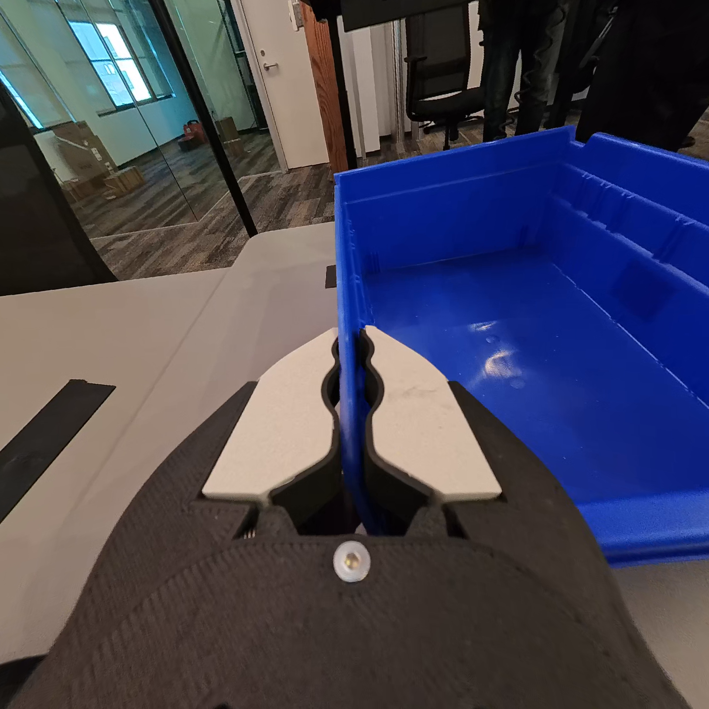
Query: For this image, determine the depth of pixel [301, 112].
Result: 317.3 cm.
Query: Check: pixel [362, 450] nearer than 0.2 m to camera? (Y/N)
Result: Y.
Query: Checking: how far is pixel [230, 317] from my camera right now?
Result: 32.5 cm.
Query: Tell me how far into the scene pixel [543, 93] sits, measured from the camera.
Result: 166.7 cm.
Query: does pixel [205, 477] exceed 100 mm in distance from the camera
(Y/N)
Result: N.
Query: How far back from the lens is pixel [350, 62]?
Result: 283.2 cm.
